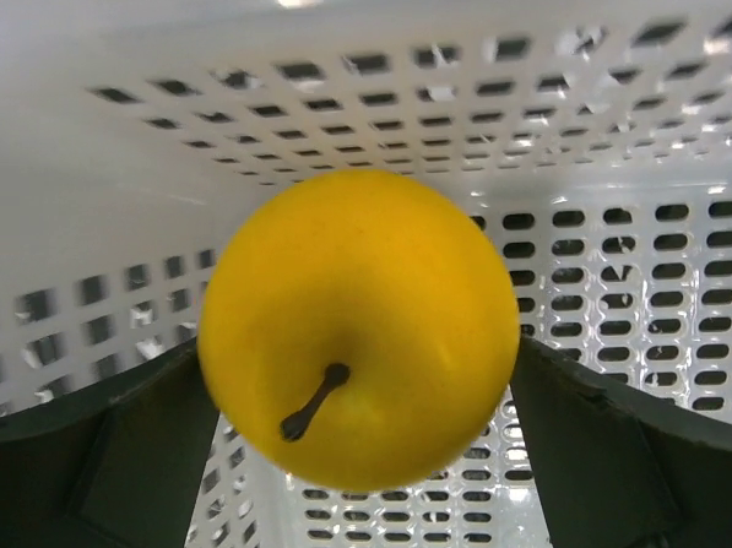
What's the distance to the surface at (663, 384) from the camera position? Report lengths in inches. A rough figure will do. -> 6 inches
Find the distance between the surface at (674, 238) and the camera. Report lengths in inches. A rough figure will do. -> 6 inches
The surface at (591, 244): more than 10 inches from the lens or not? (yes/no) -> no
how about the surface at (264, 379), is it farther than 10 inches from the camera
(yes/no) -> no
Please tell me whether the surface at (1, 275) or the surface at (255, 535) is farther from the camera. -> the surface at (255, 535)
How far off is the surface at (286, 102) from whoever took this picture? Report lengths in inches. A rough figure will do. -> 3 inches
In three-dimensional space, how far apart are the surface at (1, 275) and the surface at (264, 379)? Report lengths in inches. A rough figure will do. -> 2 inches
